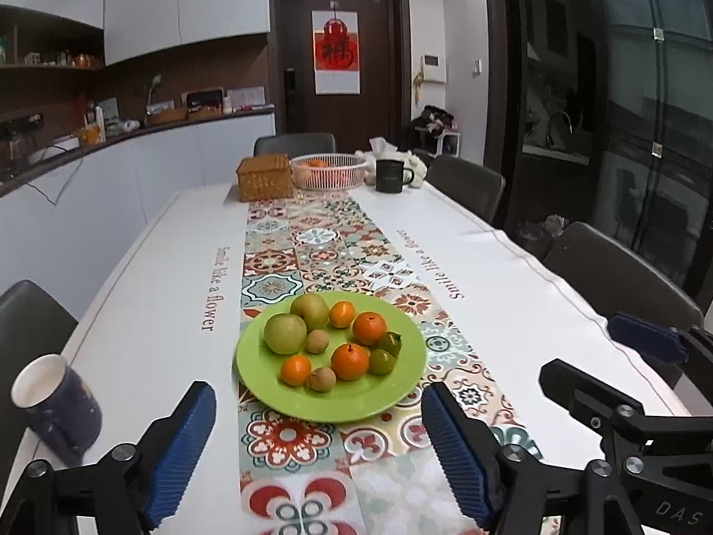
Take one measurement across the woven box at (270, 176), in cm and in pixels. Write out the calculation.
Actual size ≈ 15.1 cm
Endpoints: (238, 180), (291, 174)
Size in pixels = √((291 − 238)² + (180 − 174)²) = 53 px
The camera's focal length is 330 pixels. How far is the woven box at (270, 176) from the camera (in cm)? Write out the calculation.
Depth = focal length × actual size ÷ size in pixels = 330 × 15.1 ÷ 53 = 94.0 cm
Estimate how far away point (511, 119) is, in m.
1.534
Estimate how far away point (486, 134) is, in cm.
163.6
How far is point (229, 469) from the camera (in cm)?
27.0
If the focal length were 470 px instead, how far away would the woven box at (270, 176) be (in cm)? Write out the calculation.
Depth = focal length × actual size ÷ size in pixels = 470 × 15.1 ÷ 53 = 133.9 cm
